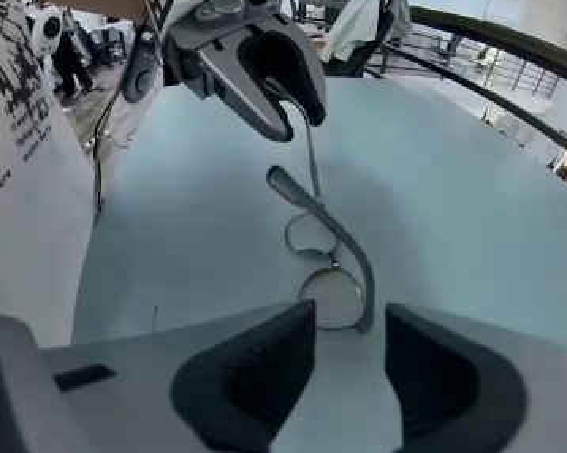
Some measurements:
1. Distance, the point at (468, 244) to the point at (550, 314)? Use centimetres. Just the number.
13.2
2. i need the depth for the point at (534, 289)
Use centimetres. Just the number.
17.8
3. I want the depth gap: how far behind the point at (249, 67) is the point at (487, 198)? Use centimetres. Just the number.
10.1
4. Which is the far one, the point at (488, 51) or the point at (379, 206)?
point at (488, 51)
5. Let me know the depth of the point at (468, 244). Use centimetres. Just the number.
23.2
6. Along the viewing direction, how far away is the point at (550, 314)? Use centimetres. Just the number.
15.6
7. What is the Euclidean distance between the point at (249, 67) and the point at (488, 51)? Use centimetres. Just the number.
568.0
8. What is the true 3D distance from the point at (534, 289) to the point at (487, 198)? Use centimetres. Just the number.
15.9
